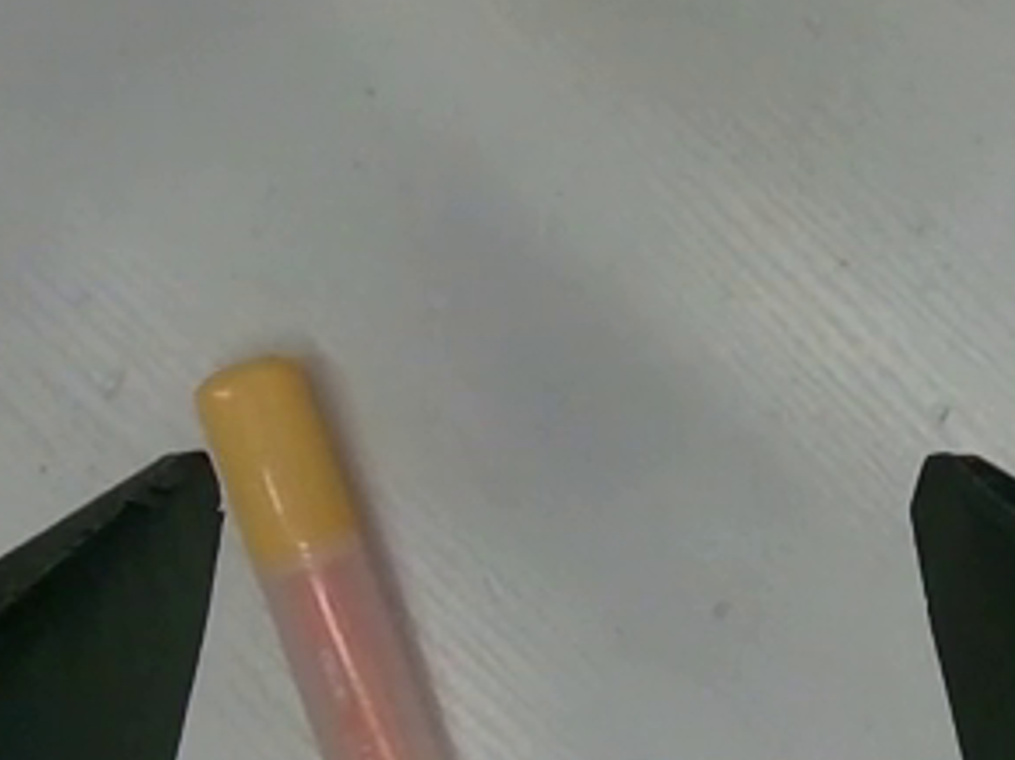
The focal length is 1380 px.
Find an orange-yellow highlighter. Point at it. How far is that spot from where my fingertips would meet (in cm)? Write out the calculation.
Where the fingertips would meet: pixel (562, 479), depth ≈ 14.9 cm
Orange-yellow highlighter: pixel (372, 716), depth ≈ 29.1 cm
Forward = object depth - fingertip depth = 29.1 - 14.9 = 14.2 cm
Right of the fingertips ≈ -4.2 cm
Down from the fingertips ≈ 7.3 cm
Distance = √(forward² + right² + down²) = √(14.2² + (-4.2)² + 7.3²) = 16.5 cm
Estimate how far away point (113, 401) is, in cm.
31.0
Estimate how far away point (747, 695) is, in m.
0.298
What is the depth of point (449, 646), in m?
0.303
